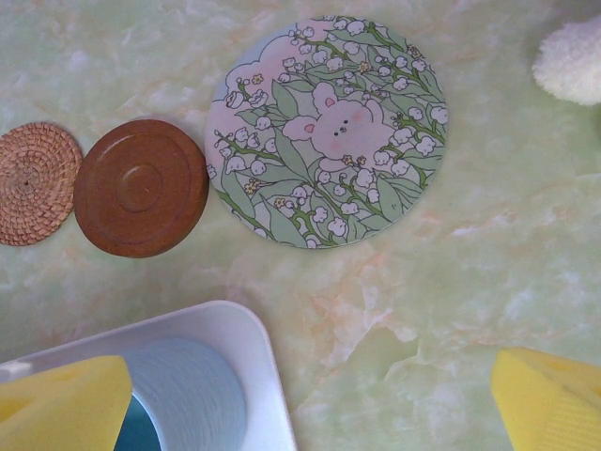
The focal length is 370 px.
- Measuring sideways from the round wicker coaster at (40, 155), which edge of the frame, right or left, could a ruler reach in the shortest distance?
- Left
- With a left-right mirroring error, which side of the gripper would the light blue cup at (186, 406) show up on in the camera image, right or left?
- Right
- Seen from the wrist camera, should the robot steer its gripper left or right to retreat from the light blue cup?
- Right
